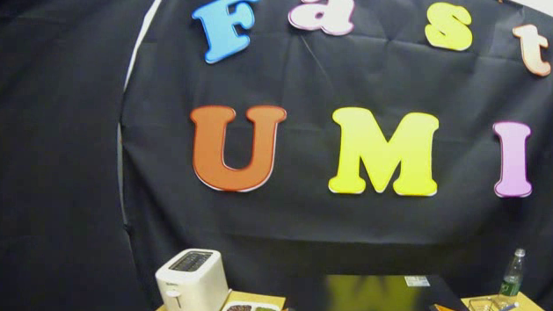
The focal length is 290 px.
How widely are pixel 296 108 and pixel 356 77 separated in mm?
213

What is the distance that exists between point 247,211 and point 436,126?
650 millimetres

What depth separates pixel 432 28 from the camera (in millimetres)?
772

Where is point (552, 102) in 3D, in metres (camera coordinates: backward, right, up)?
(-0.587, 0.879, 0.261)

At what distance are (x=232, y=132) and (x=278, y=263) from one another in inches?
18.89

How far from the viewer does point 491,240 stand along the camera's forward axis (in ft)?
2.167

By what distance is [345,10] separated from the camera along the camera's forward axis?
0.837 m

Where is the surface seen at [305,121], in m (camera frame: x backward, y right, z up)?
(-0.845, 0.084, 0.116)

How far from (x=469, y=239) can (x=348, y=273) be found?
1.336 feet

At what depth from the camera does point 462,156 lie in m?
0.719

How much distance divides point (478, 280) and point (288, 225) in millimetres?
667

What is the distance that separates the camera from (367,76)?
0.818m

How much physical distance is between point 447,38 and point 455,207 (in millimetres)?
660

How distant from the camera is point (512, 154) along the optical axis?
66.3 centimetres

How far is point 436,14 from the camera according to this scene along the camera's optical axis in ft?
2.523

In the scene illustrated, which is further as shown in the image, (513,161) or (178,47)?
(178,47)

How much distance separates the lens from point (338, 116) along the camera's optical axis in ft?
2.733

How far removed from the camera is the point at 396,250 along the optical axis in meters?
0.732

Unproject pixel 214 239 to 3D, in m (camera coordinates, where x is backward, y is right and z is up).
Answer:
(-0.849, -0.212, -0.288)

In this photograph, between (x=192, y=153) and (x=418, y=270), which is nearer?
(x=418, y=270)
